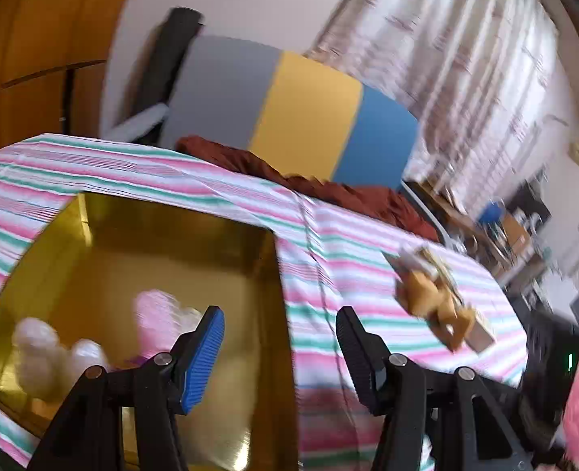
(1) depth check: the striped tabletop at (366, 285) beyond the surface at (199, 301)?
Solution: yep
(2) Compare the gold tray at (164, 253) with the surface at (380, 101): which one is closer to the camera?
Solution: the gold tray at (164, 253)
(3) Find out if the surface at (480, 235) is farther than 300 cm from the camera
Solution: nope
